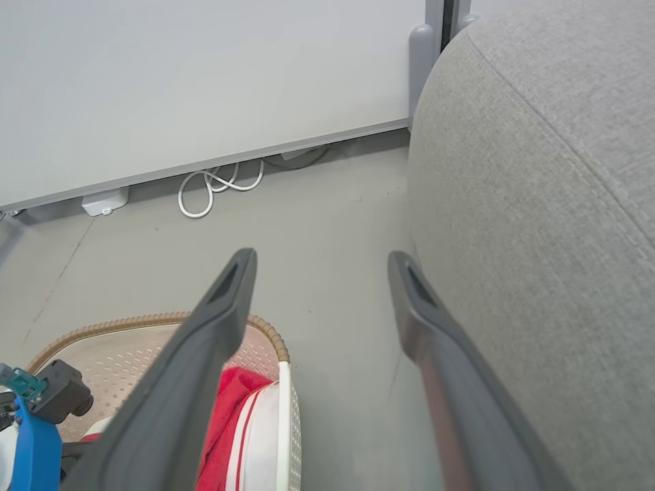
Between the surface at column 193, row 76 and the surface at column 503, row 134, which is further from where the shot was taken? surface at column 193, row 76
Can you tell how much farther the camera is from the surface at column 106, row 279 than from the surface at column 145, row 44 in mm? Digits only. 111
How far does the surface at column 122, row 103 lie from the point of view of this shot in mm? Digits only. 569
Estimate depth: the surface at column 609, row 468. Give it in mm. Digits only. 116
